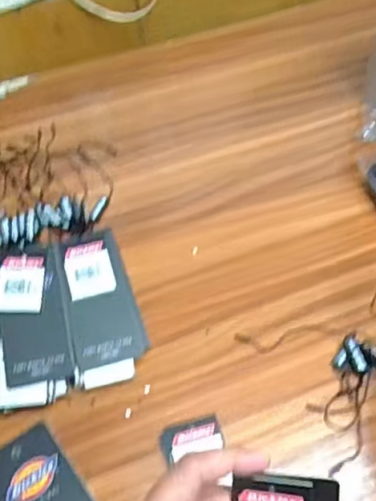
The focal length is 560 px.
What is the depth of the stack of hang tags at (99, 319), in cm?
43.3
